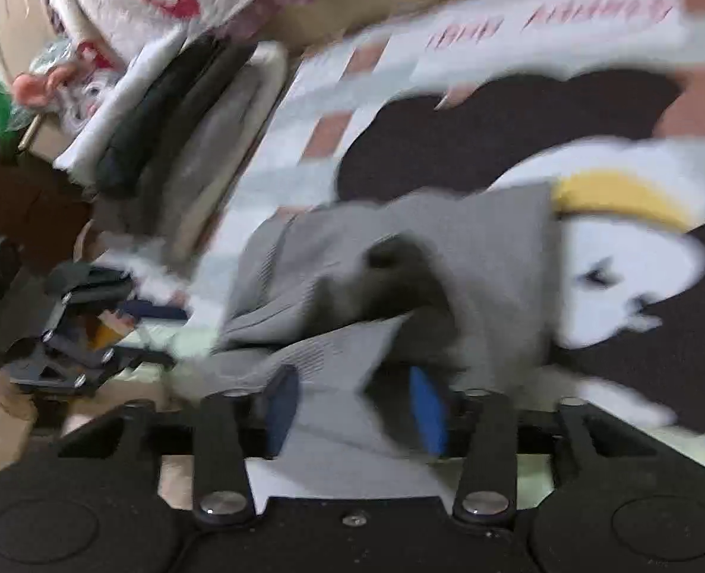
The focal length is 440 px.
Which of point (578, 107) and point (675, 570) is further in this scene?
point (578, 107)

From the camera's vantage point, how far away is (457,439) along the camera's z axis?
83 mm

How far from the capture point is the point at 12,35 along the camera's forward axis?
925 mm

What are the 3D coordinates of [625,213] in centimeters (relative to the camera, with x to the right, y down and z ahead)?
(16.6, -4.4, 23.2)

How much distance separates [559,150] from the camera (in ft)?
0.93

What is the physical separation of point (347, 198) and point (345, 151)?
72 mm

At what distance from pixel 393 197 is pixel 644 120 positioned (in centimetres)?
22.2

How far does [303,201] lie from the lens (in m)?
0.49

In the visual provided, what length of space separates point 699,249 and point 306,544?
9.75 inches

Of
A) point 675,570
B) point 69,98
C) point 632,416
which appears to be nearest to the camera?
point 675,570

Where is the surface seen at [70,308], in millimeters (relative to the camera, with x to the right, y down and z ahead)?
(-234, 20, 316)

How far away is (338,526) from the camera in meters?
0.06

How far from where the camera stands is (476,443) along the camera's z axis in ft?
0.24

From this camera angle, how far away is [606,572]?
0.04 meters

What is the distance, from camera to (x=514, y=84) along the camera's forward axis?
0.34 m

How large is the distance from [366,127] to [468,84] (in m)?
0.13

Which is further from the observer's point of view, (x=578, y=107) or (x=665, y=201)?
(x=578, y=107)

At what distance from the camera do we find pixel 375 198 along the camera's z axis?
1.328ft

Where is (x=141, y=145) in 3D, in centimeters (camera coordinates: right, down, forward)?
(-28.8, -19.1, 53.6)

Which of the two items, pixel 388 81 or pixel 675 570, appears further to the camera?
pixel 388 81

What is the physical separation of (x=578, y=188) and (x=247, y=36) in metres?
0.60

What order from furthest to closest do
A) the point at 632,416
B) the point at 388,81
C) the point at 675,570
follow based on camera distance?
the point at 388,81, the point at 632,416, the point at 675,570

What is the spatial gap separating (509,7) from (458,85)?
0.387ft
